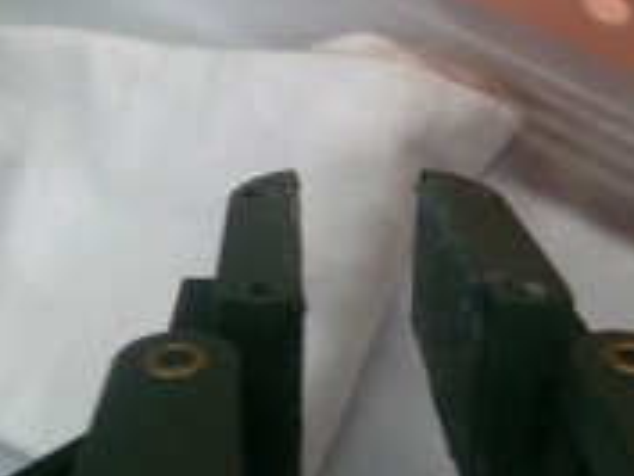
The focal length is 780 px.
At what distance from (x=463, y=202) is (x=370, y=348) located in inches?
2.04

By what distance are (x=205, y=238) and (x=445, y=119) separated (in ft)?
0.173

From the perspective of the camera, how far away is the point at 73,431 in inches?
5.81

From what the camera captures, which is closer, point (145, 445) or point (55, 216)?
point (145, 445)

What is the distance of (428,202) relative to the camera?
0.329ft

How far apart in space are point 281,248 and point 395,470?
7.1 centimetres

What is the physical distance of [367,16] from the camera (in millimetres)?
171

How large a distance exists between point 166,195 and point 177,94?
0.067 feet

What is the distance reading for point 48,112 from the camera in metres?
0.164

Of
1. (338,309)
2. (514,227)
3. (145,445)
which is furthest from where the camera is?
(338,309)

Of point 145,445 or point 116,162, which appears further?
point 116,162

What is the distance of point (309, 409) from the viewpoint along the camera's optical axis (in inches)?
5.45

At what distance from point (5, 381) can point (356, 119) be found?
90 millimetres

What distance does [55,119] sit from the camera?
16.3 cm

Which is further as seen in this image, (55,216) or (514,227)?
(55,216)

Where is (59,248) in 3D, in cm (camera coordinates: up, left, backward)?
(-0.2, 5.4, -16.3)

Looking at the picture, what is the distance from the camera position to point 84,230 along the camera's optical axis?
0.162m

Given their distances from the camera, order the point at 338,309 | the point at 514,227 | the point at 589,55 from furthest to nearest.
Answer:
the point at 589,55
the point at 338,309
the point at 514,227

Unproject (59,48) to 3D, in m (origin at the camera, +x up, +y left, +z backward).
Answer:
(0.040, 0.055, -0.162)

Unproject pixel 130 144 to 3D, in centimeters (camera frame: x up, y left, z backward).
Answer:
(1.9, 3.9, -15.9)

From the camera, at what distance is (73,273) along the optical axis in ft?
0.530

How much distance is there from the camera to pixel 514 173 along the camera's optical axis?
15.1cm

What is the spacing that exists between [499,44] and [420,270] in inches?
2.93
